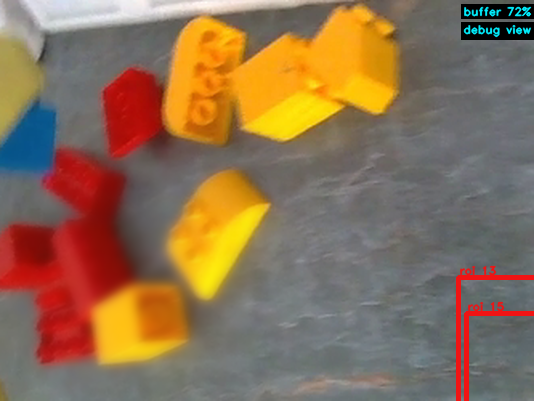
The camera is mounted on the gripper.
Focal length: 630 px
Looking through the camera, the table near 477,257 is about 242 millimeters away.
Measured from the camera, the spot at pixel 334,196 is 294 millimeters away.
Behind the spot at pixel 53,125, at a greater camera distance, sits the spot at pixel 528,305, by 37 millimeters.
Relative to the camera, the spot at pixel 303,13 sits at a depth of 321 millimeters.
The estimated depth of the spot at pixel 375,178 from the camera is 279 millimeters.
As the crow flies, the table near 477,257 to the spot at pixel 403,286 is 35 millimeters.
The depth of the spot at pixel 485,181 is 243 millimeters.
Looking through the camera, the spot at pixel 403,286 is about 263 millimeters away.
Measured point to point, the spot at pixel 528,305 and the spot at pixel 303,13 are 183 millimeters apart.
